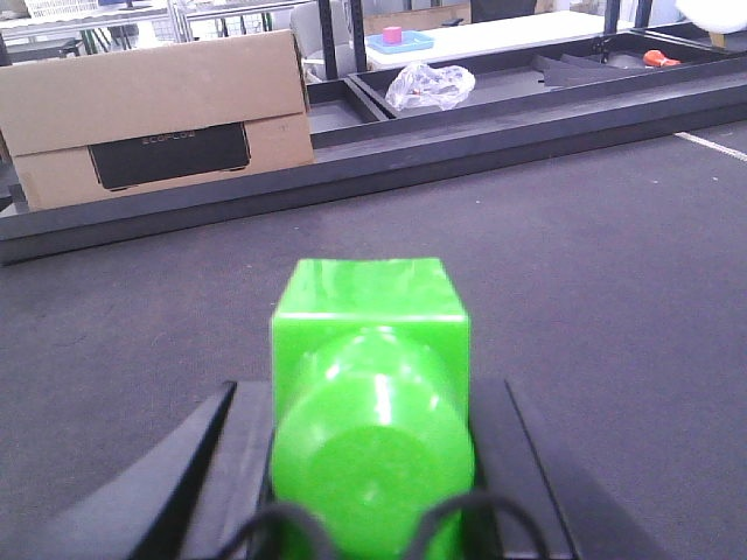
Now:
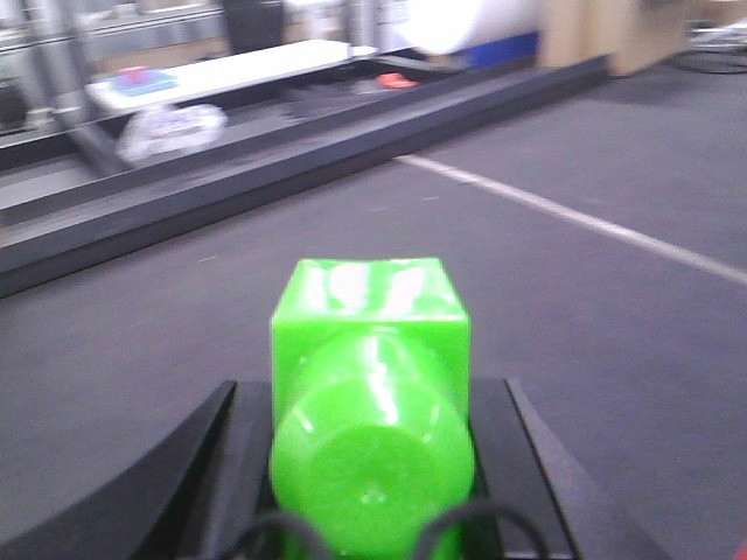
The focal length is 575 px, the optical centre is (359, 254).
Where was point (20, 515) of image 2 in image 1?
hidden
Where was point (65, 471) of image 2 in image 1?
hidden
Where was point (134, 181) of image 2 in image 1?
[405, 126]
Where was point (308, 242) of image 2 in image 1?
[572, 202]
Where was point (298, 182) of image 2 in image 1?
[564, 144]
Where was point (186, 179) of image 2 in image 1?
[449, 130]
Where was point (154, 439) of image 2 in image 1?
hidden
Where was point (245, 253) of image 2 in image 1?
[507, 203]
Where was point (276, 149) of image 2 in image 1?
[537, 112]
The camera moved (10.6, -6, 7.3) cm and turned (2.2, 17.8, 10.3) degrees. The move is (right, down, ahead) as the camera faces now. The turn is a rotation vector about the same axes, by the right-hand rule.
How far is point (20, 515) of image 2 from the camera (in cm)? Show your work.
In image 1: hidden, so can't triangulate
Depth by eye ≈ 52.6 cm
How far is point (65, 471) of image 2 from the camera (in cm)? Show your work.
In image 1: hidden, so can't triangulate
Depth by eye ≈ 56.4 cm
